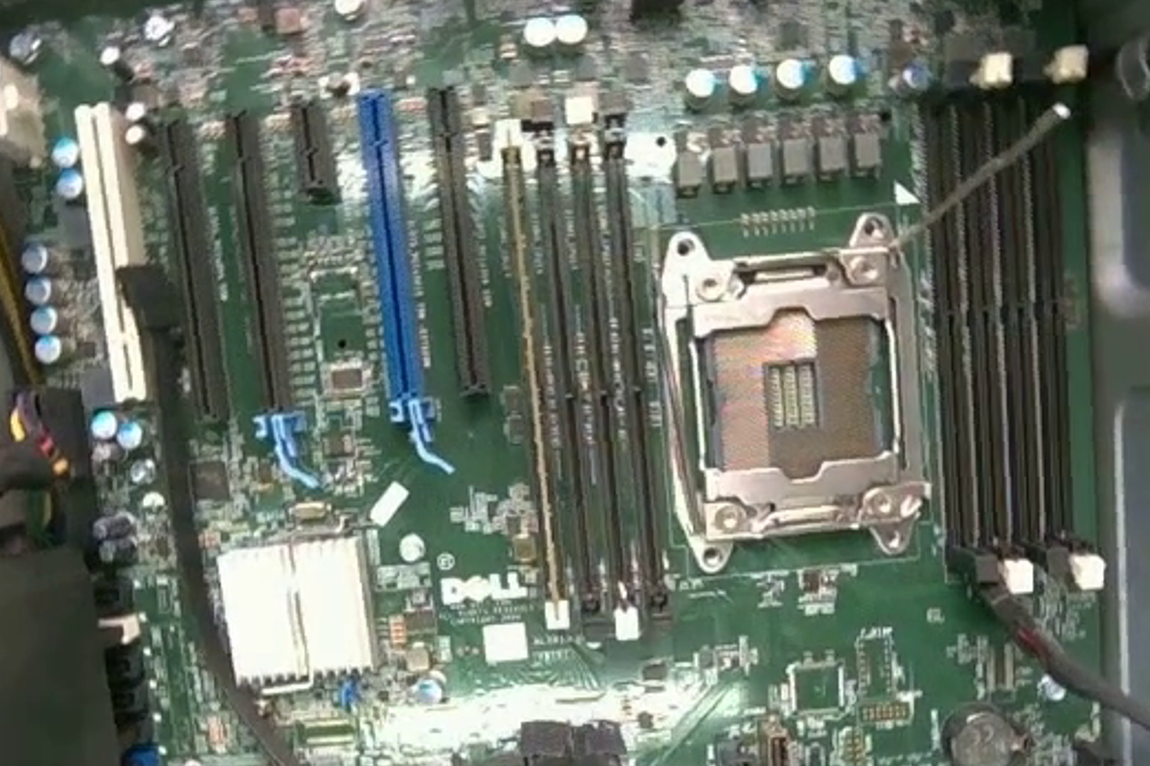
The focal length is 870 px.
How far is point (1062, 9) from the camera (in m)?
0.255
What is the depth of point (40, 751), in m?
0.224
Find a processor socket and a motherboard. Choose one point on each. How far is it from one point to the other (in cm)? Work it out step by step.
Processor socket: at (793, 349), depth ≈ 26.4 cm
Motherboard: at (632, 371), depth ≈ 26.7 cm
Gap in the image plane ≈ 4.9 cm
Depth gap = 26.7 − 26.4 = 0.3 cm
Distance = √(gap in the image plane² + depth gap²) = √(4.9² + 0.3²) = 4.9 cm
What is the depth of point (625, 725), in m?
0.281
